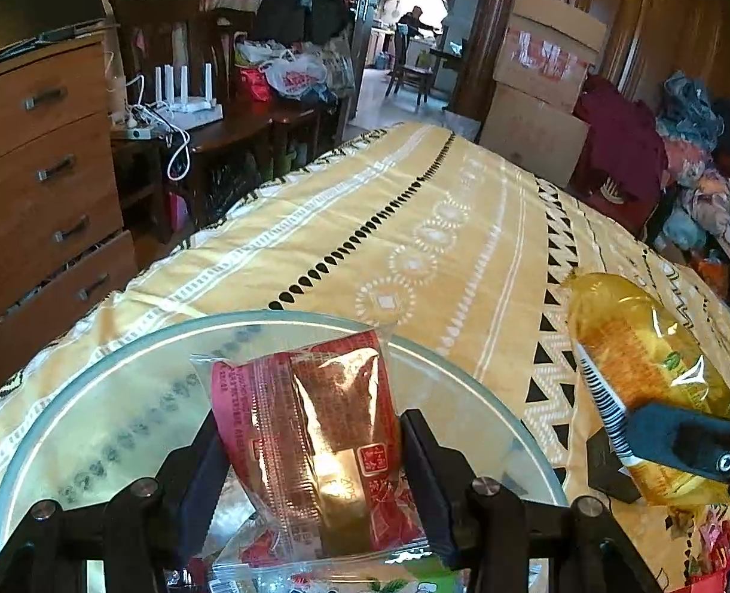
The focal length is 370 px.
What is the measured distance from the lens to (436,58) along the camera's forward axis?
3.734 meters

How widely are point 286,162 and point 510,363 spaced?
1312 millimetres

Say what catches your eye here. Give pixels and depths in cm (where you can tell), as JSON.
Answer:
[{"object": "red cake packet", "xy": [310, 439], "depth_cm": 9.4}, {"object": "glass bowl", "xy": [95, 391]}, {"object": "bedspread", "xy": [412, 259], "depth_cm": 53.4}]

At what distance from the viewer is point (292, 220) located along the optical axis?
522 millimetres

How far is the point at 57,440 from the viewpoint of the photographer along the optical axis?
0.144 metres

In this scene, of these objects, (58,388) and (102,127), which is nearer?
(58,388)

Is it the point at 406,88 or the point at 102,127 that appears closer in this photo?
the point at 102,127

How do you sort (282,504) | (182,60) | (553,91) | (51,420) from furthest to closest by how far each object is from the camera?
1. (553,91)
2. (182,60)
3. (51,420)
4. (282,504)

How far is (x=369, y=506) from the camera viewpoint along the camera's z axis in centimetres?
8.7

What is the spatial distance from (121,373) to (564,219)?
3.271ft

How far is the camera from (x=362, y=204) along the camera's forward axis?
609 millimetres

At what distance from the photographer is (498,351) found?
454 mm

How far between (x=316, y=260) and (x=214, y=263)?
130mm

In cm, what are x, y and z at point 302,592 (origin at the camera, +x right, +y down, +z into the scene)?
(-2.7, 15.0, 14.1)

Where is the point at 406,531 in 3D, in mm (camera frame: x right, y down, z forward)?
(14, 66, 89)

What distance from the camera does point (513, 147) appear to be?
4.559 feet

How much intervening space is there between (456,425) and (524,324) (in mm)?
303

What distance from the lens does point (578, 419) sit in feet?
1.344
